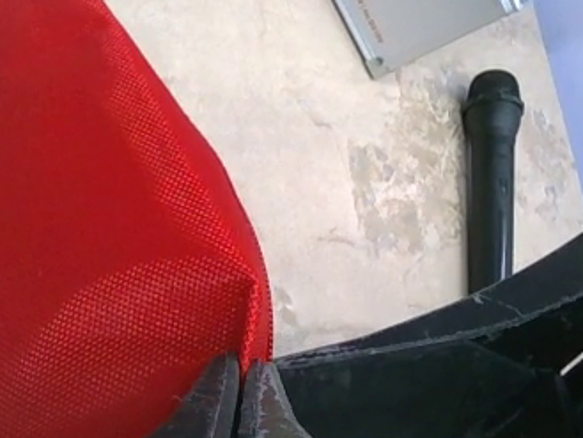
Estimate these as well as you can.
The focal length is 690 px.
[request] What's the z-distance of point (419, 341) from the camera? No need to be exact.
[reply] around 17 centimeters
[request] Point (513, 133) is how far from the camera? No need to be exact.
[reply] around 58 centimeters
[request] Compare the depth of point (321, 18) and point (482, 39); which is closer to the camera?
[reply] point (321, 18)
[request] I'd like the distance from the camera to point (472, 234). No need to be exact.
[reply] around 56 centimeters
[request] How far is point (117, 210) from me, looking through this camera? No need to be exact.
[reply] around 17 centimeters
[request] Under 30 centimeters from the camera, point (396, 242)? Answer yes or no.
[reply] no
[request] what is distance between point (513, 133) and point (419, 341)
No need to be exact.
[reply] around 44 centimeters
